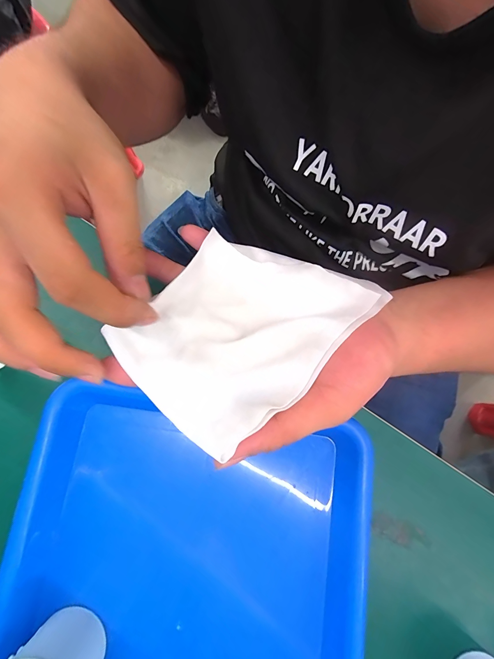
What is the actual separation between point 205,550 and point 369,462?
0.145m

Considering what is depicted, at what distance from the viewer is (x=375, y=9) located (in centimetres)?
15.5

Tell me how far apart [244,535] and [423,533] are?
0.146m

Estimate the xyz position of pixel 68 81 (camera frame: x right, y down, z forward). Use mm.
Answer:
(-94, -131, 159)

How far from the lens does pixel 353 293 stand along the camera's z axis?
7.62 inches

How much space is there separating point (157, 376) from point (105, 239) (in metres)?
0.079

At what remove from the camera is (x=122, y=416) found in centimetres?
25.2

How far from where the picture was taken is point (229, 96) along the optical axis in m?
0.241

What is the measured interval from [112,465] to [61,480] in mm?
35

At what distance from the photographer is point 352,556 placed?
0.216 meters

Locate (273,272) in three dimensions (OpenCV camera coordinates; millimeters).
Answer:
(18, -39, 206)

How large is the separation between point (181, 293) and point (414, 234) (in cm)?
17.7

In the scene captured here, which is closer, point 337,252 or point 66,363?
point 66,363

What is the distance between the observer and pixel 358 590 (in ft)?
0.688

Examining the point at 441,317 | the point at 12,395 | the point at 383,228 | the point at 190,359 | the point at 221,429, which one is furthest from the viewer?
the point at 12,395

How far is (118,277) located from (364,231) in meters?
0.191

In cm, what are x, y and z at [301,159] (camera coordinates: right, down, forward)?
(4.2, -13.2, 23.5)

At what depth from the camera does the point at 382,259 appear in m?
0.279

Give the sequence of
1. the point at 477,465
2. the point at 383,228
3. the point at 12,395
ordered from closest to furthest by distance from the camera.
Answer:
the point at 383,228, the point at 12,395, the point at 477,465

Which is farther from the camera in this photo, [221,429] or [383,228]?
[383,228]

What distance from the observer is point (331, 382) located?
0.154 m

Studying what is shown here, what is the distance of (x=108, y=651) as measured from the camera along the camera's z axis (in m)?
0.219

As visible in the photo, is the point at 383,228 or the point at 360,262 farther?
the point at 360,262
